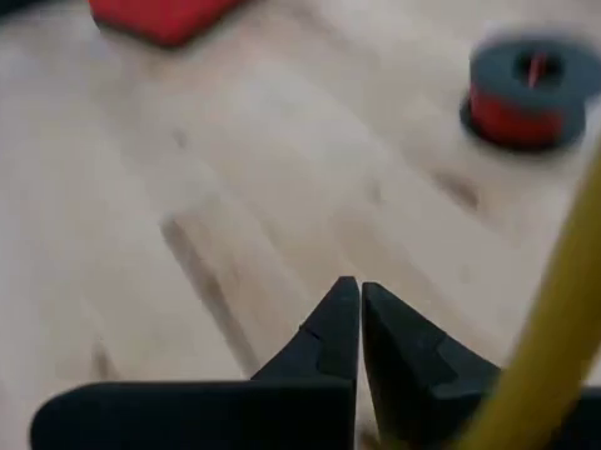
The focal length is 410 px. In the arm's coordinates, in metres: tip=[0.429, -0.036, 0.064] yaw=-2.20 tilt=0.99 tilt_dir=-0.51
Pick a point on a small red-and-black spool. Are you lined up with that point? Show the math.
Small red-and-black spool: pixel (536, 91)
Spot straight below the gripper: (377, 369)
Offset right in the picture ≈ 0.087 m
Offset up in the picture ≈ 0.119 m
Picture right, in the arm's axes = (cos(yaw), sin(yaw)) = (cos(-2.20), sin(-2.20)) = (-0.589, -0.808)
Picture up, in the arm's axes = (-sin(yaw), cos(yaw)) = (0.808, -0.589)
Move = offset right × picture right + offset up × picture up = 0.087 × (-0.589, -0.808) + 0.119 × (0.808, -0.589) = (0.045, -0.140) m
Target = tip + move = (0.429, -0.036) + (0.045, -0.140) = (0.474, -0.176) m
Length of the move = √(0.045² + (-0.140)²) = 0.147 m
Lined up (within 0.02 m)? 0.147 ≥ 0.02, so no
